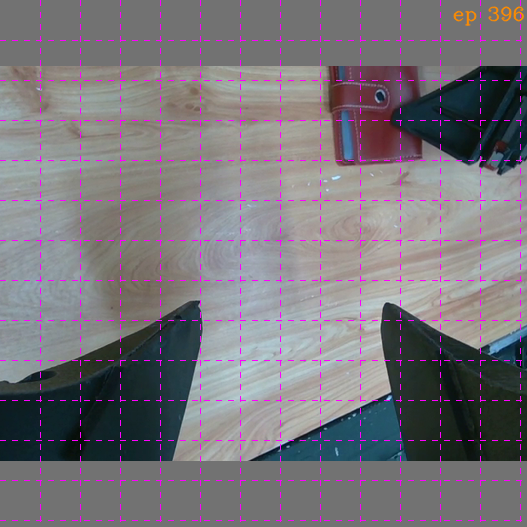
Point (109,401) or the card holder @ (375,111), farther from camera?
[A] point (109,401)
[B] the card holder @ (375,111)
[B]
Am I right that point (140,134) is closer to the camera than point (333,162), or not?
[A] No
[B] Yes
[B]
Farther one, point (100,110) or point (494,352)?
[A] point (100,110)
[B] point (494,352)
[B]
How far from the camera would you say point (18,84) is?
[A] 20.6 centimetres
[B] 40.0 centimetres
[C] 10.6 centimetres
[A]
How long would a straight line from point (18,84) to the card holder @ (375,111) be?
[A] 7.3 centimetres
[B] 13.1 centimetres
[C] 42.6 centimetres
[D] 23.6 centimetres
[D]
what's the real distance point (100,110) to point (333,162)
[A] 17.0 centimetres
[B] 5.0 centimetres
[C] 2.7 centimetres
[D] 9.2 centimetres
[A]
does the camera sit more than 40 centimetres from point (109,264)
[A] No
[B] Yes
[A]
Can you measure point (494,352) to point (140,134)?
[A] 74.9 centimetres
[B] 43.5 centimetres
[B]
